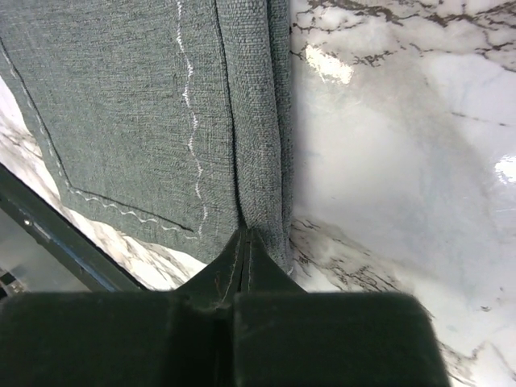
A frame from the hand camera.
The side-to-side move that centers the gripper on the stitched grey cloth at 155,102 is 4.8 centimeters left.
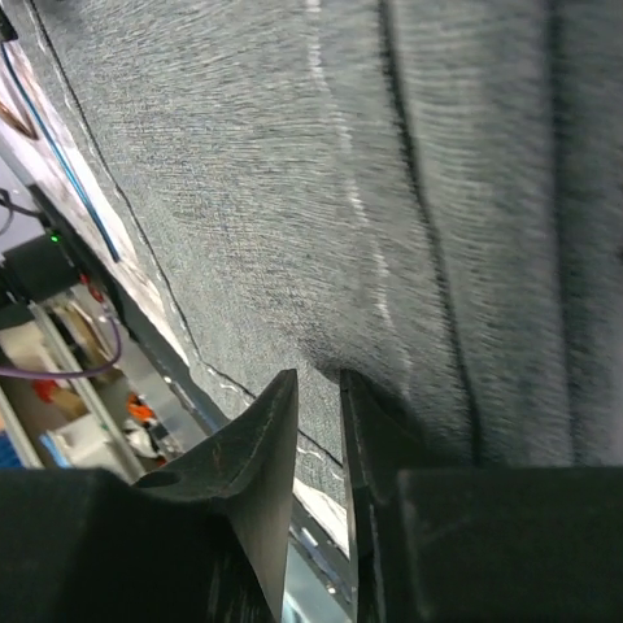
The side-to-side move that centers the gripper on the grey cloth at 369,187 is 1.1 centimeters right.
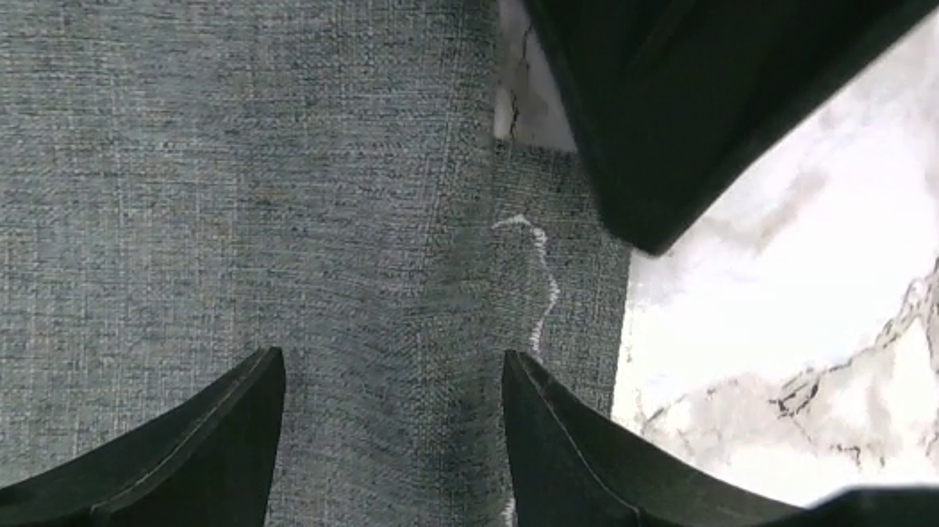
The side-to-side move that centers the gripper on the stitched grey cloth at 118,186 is 6.5 centimeters left.
